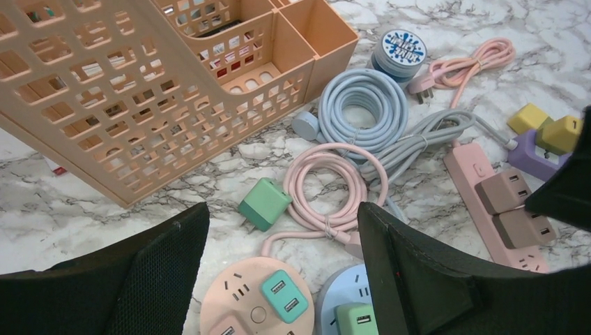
If someone accidentally deleted half the image and the round tin near column 404, row 49 vanished, which half went, right or left?
Answer:
Right.
After mirroring the image left-to-right, which would appear higher, the pink round power strip or the loose green plug?
Answer:
The loose green plug.
Moving the round tin near column 404, row 49 the least distance sideways to touch a side border, which border, right or left, would it touch?
Answer:
Right.
In the camera's view, shifting the gripper which way, right or left, would widen the sideways gap to the pink round power strip?
Answer:
Right.
In the unaltered camera image, is the pink round power strip to the right or left of the gripper?
Answer:
Left.
